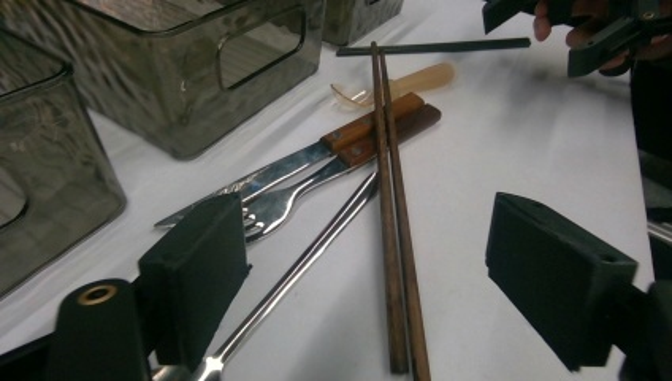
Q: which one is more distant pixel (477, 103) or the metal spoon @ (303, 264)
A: pixel (477, 103)
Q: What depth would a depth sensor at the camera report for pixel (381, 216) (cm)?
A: 19.0
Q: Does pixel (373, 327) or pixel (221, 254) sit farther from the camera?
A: pixel (373, 327)
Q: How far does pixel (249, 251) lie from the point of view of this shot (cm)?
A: 16.7
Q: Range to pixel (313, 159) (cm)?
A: 21.0
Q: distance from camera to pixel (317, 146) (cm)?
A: 21.7
